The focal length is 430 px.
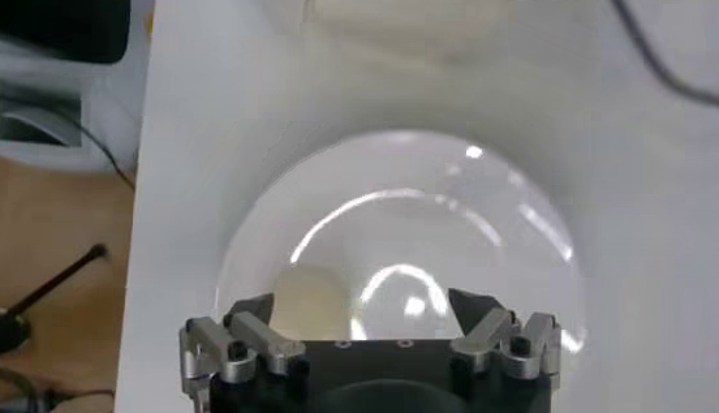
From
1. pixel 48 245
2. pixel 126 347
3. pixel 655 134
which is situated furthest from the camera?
pixel 48 245

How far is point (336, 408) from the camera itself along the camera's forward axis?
12.9 centimetres

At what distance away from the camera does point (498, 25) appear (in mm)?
376

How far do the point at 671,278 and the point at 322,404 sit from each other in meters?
0.41

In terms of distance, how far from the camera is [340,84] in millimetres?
364

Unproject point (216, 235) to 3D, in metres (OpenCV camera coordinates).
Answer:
(-0.121, 0.024, 0.359)

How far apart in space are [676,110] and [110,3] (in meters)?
0.91

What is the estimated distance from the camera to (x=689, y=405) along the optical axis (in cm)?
41.5

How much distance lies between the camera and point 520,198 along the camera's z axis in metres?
0.37

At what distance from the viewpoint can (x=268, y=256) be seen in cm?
35.1

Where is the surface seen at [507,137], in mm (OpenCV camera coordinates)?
(130, -61, 382)

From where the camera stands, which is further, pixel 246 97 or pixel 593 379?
pixel 593 379

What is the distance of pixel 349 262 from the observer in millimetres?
367

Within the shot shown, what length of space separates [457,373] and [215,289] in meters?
0.26

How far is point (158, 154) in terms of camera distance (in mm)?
351

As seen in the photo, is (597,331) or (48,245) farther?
(48,245)

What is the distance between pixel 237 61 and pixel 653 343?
454mm

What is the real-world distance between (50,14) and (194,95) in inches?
22.38

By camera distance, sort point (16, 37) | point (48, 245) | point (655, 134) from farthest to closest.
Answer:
point (48, 245) > point (16, 37) > point (655, 134)

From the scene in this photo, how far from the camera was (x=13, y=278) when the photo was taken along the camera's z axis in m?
1.04

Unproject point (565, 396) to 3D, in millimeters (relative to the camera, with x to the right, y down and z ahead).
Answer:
(189, 174, 399)

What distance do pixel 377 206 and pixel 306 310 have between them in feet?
0.35

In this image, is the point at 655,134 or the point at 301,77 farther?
the point at 655,134
